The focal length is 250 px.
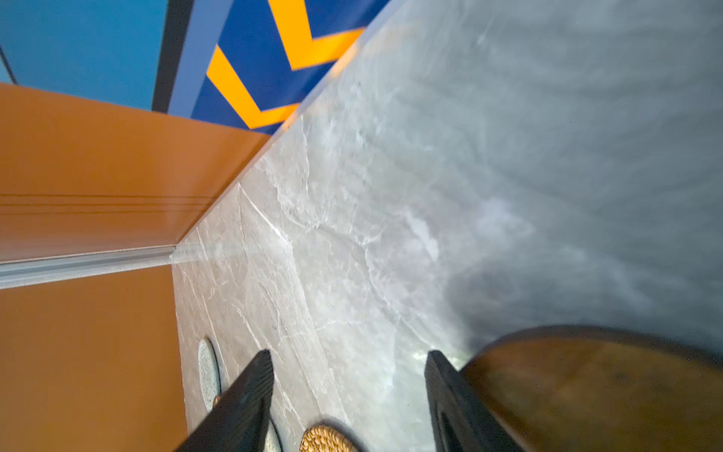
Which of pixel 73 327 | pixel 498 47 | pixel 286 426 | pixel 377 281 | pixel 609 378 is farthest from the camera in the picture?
pixel 73 327

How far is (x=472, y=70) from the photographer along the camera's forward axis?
0.10 m

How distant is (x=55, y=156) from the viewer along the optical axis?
0.735 ft

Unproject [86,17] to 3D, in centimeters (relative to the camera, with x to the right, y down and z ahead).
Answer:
(-13.3, -9.4, 12.6)

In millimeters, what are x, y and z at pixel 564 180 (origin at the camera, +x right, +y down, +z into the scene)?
(65, -11, 78)

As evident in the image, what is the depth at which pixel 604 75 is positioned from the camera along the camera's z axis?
0.07 meters

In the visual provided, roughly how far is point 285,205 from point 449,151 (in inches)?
5.46

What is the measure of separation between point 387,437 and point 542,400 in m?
0.09

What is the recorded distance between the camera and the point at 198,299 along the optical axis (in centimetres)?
43.8

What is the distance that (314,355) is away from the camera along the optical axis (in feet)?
0.60

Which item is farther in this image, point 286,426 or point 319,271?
point 286,426

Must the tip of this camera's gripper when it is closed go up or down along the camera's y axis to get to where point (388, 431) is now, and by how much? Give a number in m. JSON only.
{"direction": "down", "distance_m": 0.055}

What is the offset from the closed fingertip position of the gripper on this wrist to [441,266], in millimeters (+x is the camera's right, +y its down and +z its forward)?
(39, -31, 15)

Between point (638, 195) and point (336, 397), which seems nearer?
point (638, 195)

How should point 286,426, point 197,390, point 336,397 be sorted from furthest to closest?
point 197,390, point 286,426, point 336,397

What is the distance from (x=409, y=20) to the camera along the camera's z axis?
0.379 ft

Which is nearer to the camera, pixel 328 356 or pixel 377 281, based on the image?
pixel 377 281

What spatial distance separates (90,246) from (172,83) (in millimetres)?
566

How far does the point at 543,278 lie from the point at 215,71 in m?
0.21

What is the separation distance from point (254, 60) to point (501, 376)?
0.676 ft

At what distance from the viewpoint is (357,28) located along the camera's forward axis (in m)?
0.16

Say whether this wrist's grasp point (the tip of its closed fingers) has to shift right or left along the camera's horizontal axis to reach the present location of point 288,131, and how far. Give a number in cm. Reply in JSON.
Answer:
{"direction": "left", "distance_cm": 4.9}

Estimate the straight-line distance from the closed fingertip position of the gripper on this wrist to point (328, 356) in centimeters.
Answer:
8.6

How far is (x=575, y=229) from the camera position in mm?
77

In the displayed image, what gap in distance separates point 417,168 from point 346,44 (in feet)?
0.36

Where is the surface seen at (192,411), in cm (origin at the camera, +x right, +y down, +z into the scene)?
(-33.3, 37.5, 52.8)

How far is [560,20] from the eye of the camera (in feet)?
0.25
